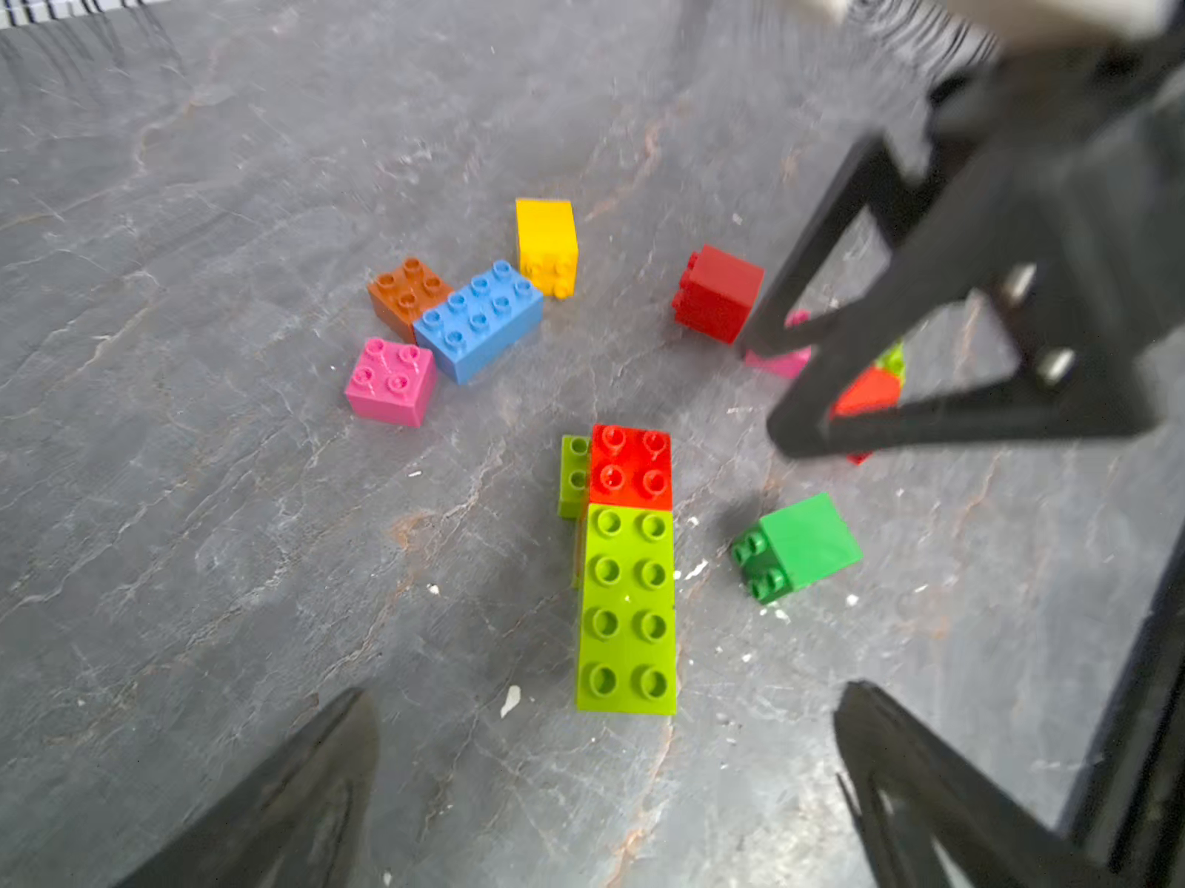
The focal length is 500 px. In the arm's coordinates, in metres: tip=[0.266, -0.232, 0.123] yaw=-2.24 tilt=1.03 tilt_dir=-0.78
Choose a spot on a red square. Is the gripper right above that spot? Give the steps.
Red square: pixel (631, 470)
Where the gripper would land: (549, 750)
Error right in the image ≈ 0.020 m
Error up in the image ≈ 0.086 m
Image right, in the arm's axes = (cos(yaw), sin(yaw)) = (cos(-2.24), sin(-2.24)) = (-0.620, -0.784)
Image up, in the arm's axes = (-sin(yaw), cos(yaw)) = (0.784, -0.620)
Move = error right · image right + error up · image up = 0.020 · (-0.620, -0.784) + 0.086 · (0.784, -0.620) = (0.055, -0.069) m
Target = tip + move = (0.266, -0.232) + (0.055, -0.069) = (0.321, -0.301) m
Distance to move = √(0.055² + (-0.069)²) = 0.088 m
Lined up (within 0.02 m)? 0.088 ≥ 0.02, so no
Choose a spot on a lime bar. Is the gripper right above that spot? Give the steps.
Lime bar: pixel (624, 615)
Where the gripper would land: (549, 750)
Error right in the image ≈ 0.017 m
Error up in the image ≈ 0.035 m
Image right, in the arm's axes = (cos(yaw), sin(yaw)) = (cos(-2.24), sin(-2.24)) = (-0.620, -0.784)
Image up, in the arm's axes = (-sin(yaw), cos(yaw)) = (0.784, -0.620)
Move = error right · image right + error up · image up = 0.017 · (-0.620, -0.784) + 0.035 · (0.784, -0.620) = (0.017, -0.035) m
Target = tip + move = (0.266, -0.232) + (0.017, -0.035) = (0.283, -0.267) m
Distance to move = √(0.017² + (-0.035)²) = 0.039 m
Lined up (within 0.02 m)? 0.039 ≥ 0.02, so no
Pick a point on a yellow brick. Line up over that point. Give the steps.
Yellow brick: pixel (547, 245)
Where the gripper would land: (549, 750)
Error right in the image ≈ -0.019 m
Error up in the image ≈ 0.224 m
Image right, in the arm's axes = (cos(yaw), sin(yaw)) = (cos(-2.24), sin(-2.24)) = (-0.620, -0.784)
Image up, in the arm's axes = (-sin(yaw), cos(yaw)) = (0.784, -0.620)
Move = error right · image right + error up · image up = -0.019 · (-0.620, -0.784) + 0.224 · (0.784, -0.620) = (0.187, -0.124) m
Target = tip + move = (0.266, -0.232) + (0.187, -0.124) = (0.453, -0.356) m
Distance to move = √(0.187² + (-0.124)²) = 0.224 m
Already lined up (within 0.02 m)? 0.224 ≥ 0.02, so no
